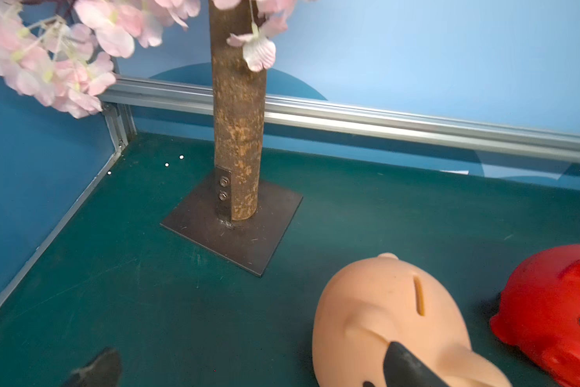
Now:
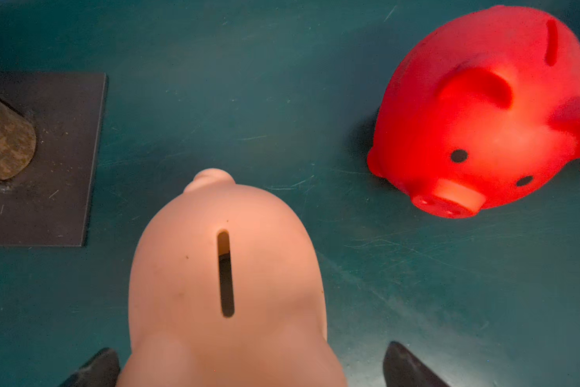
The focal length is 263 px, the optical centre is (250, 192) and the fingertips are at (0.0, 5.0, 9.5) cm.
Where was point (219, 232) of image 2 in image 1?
[414, 275]
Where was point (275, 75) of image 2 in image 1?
[414, 238]
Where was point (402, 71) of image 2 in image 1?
[527, 263]
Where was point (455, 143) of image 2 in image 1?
out of view
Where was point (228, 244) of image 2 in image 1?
[419, 283]
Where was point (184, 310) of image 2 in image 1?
[392, 301]
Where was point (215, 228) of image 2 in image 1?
[411, 272]
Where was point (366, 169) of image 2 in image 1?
[489, 331]
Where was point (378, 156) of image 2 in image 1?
[503, 318]
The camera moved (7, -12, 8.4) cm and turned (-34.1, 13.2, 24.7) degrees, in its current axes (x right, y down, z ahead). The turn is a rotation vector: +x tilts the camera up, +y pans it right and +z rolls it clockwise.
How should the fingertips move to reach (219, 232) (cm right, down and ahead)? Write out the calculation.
Same point in image 1: (414, 275)
Lens distortion: small
Without the rotation = (414, 275) rotated by (34.1, -13.2, -24.7) degrees = (332, 56)
Parallax in y = 56 − 232 = -176 px
Pixels from centre = 56 − 192 = -136 px
Depth = (focal length × move down − pixels from centre × move ahead) / parallax = (263 × (-12) − (-136) × 8.4) / (-176) = (-3156 − (-1142.4)) / (-176) = -2013.6 / (-176) = 11.4 cm
Right of the camera = (x − centre x) × depth / focal length = (219 − 250) × 11.4 / 263 = -1.3 cm
Down from the camera = (y − centre y) × depth / focal length = (232 − 192) × 11.4 / 263 = 1.7 cm
Offset = (right, down, depth) − fingertips = (-1.3, 1.7, 11.4) − (0.0, 5.0, 9.5) = (-1.3, -3.3, 1.9) cm
If I closed now, would that point be between the fingertips? no
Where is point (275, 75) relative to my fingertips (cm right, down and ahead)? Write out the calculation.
Same point in image 1: (414, 238)
Lens distortion: small, but non-square pixels can throw off triangulation
Estimated depth ≈ 23.9 cm
Right of the camera ≈ 2.3 cm
Down from the camera ≈ -10.0 cm
Offset = (right, down, depth) − fingertips = (2.3, -10.0, 23.9) − (0.0, 5.0, 9.5) = (2.3, -15.0, 14.4) cm
If I closed now, would that point be between the fingertips? no
